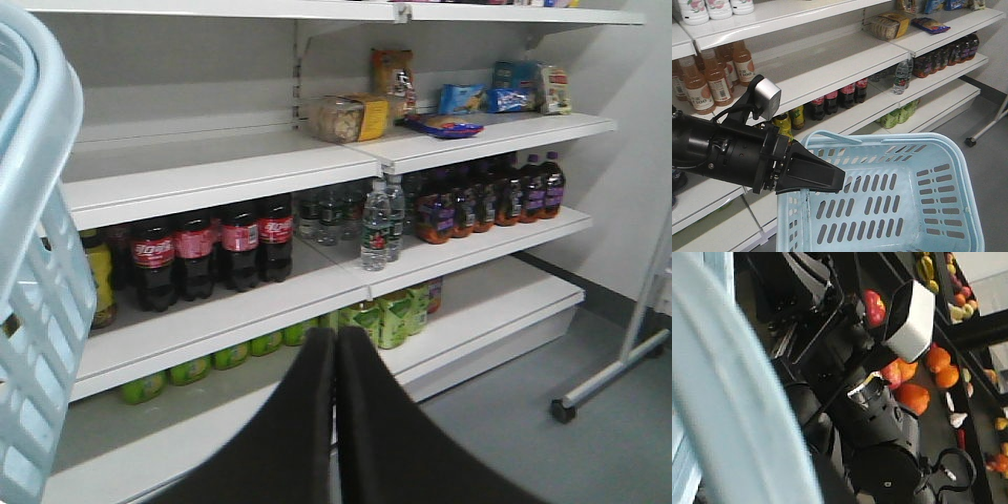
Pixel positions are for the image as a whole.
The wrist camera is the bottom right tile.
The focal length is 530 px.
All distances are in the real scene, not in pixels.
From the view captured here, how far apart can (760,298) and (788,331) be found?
0.035 m

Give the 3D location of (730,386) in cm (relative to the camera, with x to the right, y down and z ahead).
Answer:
(-1.5, 0.1, 7.3)

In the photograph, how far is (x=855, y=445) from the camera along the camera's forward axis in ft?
1.474

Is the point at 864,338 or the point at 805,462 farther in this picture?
the point at 864,338

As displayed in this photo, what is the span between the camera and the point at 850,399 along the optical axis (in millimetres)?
417

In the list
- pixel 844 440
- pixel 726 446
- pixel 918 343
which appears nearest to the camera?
pixel 726 446

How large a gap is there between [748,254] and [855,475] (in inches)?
8.00

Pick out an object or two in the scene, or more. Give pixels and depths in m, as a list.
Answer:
- basket (711, 252): 0.297 m

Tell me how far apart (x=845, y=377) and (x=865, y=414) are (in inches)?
1.53

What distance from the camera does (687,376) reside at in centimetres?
7.2

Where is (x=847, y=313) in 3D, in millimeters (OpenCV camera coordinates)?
(5, -49, 408)

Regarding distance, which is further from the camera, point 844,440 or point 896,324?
point 844,440

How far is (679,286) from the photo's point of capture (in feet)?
0.255

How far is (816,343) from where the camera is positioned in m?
0.394

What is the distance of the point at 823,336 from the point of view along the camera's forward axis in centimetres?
39.8

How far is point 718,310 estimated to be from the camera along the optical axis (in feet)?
0.254

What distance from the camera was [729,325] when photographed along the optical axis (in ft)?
0.251

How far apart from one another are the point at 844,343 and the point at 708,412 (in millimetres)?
338
